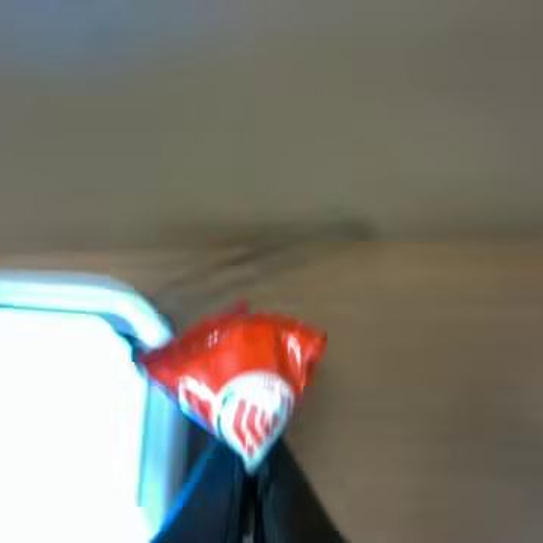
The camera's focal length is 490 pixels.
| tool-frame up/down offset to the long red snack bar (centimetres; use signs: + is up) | +2.3 |
